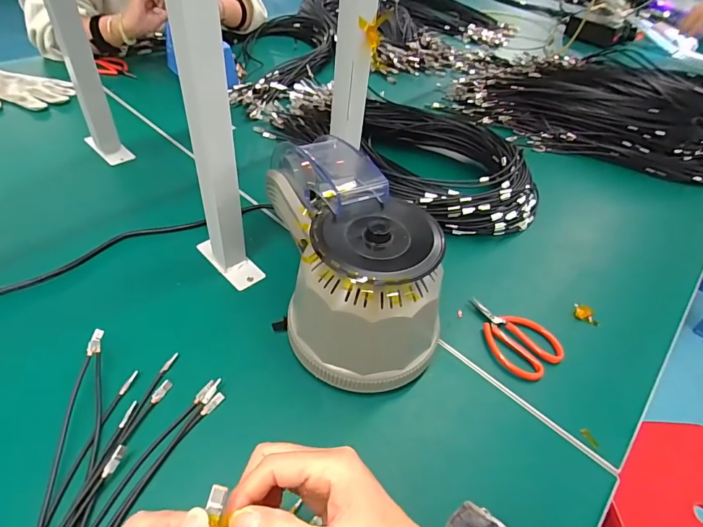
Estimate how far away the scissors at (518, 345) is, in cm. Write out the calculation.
Opposite edges: (470, 301), (564, 358)
Real size parallel to the image plane ≈ 12.5 cm
Size in pixels = sqrt((564 - 470)^2 + (358 - 301)^2) = 110 px
Focal length ≈ 420 px
Depth = focal length * real size / size in pixels = 420 * 12.5 / 110 = 47.7 cm
